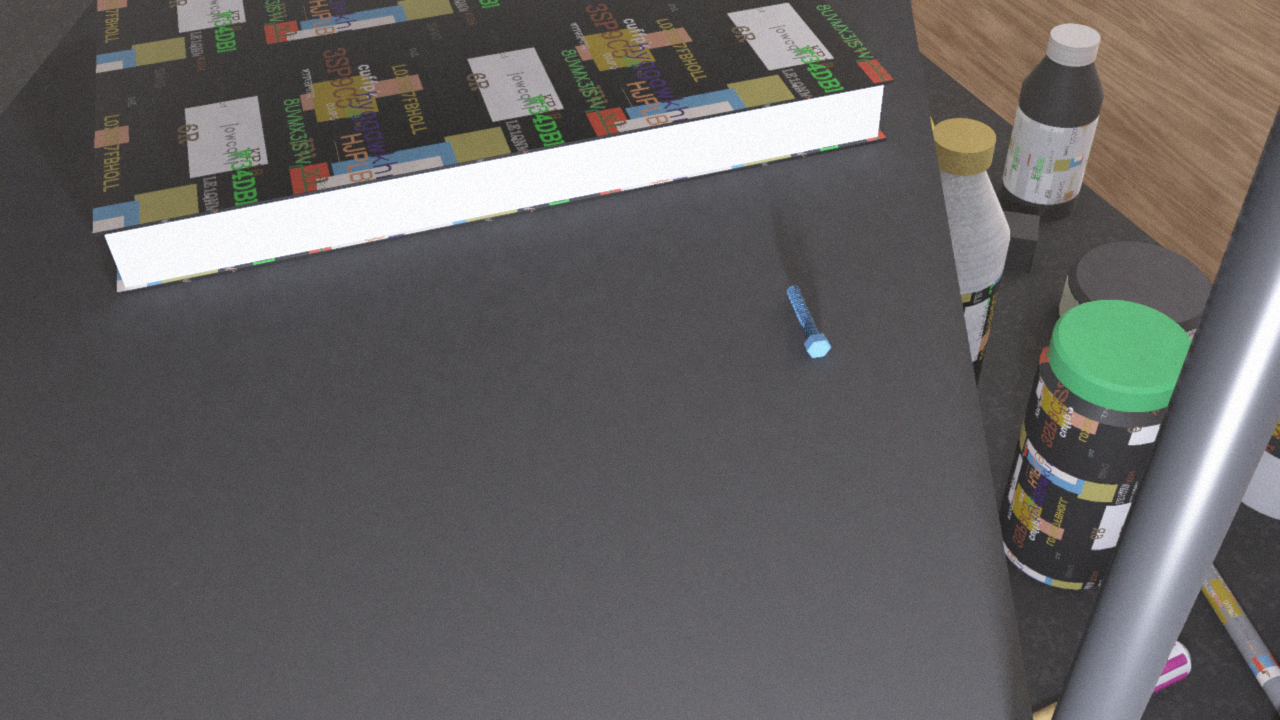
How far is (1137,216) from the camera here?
1.31 meters

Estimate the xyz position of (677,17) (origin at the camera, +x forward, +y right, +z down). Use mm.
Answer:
(350, 10, -95)

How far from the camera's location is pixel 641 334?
283mm

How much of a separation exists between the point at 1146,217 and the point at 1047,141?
0.55 metres

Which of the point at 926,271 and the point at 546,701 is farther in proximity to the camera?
the point at 926,271

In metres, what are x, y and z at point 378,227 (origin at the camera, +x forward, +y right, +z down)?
(0.308, -0.064, -0.032)

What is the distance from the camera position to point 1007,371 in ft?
2.46

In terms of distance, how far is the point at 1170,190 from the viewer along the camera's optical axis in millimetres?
1251

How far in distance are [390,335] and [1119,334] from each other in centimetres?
38.6

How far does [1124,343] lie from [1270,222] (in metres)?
0.47

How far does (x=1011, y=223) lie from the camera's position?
2.655ft

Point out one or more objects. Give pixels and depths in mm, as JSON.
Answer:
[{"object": "bolt", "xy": [812, 334], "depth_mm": 276}, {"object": "block", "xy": [1021, 241], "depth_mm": 799}]

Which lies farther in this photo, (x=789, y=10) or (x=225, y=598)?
(x=789, y=10)

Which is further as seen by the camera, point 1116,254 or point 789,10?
point 1116,254

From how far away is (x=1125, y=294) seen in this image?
744 mm

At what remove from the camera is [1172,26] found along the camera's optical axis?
1.18m

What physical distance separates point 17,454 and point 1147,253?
67.8 cm

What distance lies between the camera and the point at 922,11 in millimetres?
1546
